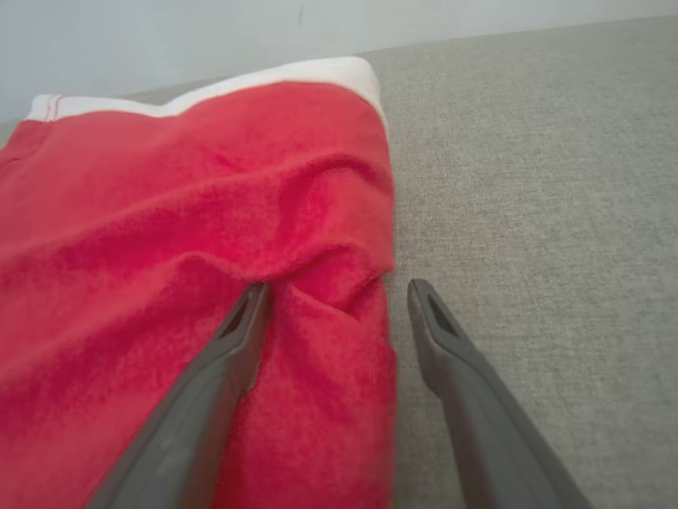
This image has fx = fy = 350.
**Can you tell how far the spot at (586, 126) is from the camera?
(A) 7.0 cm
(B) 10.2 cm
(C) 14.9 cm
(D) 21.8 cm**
(C) 14.9 cm

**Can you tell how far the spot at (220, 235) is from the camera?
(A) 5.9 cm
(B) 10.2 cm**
(B) 10.2 cm

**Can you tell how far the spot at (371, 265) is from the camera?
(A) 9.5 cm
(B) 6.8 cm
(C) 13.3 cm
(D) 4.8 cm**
(A) 9.5 cm

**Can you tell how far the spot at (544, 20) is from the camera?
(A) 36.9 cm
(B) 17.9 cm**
(A) 36.9 cm

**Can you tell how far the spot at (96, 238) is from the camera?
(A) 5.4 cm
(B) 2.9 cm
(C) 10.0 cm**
(C) 10.0 cm

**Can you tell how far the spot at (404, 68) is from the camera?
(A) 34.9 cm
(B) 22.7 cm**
(B) 22.7 cm

